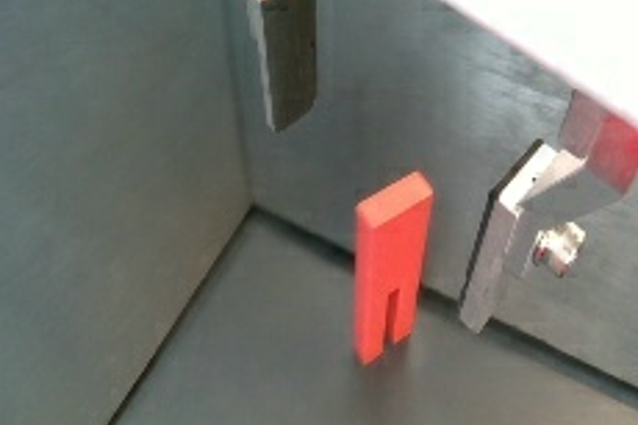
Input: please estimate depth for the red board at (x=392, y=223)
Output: 224 millimetres
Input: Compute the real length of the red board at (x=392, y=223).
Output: 95 millimetres
